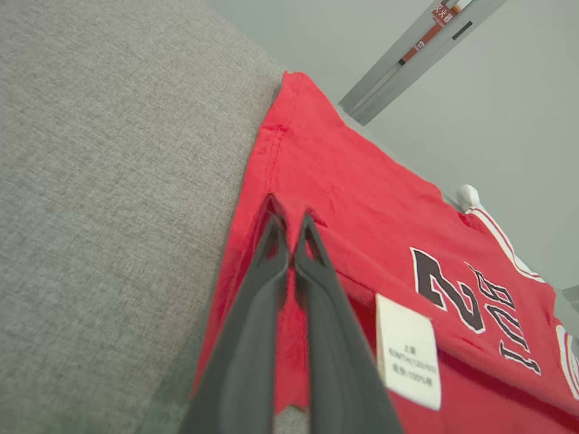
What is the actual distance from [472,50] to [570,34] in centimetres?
15.1

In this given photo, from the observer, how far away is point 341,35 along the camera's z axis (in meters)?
0.529

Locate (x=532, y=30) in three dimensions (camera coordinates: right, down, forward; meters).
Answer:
(0.403, -0.309, 0.466)

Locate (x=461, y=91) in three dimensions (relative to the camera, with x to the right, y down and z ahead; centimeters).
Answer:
(33.0, -24.2, 55.8)

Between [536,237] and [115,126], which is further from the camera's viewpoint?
[536,237]

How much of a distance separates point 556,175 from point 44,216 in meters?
0.889

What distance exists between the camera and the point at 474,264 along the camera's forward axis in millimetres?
281

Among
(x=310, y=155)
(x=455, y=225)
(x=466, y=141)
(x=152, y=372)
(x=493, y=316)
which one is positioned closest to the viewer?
(x=152, y=372)

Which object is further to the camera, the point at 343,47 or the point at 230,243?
the point at 343,47

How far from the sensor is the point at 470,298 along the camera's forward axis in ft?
0.786

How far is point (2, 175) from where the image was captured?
0.098m

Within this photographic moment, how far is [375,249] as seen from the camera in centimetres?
20.0

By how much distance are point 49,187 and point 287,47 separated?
0.559 m

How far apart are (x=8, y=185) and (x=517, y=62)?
2.293 feet

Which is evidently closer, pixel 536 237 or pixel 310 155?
pixel 310 155

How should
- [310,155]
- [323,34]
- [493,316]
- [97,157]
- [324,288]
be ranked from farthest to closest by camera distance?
[323,34] → [493,316] → [310,155] → [97,157] → [324,288]

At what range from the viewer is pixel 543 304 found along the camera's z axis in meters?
0.340

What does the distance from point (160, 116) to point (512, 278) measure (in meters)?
0.374

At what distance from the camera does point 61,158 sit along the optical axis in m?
0.113

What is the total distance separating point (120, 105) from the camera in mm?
140

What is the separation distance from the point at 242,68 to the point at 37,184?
170mm

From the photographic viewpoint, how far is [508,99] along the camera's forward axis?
553mm

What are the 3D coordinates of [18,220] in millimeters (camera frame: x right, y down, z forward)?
(-93, 1, 96)
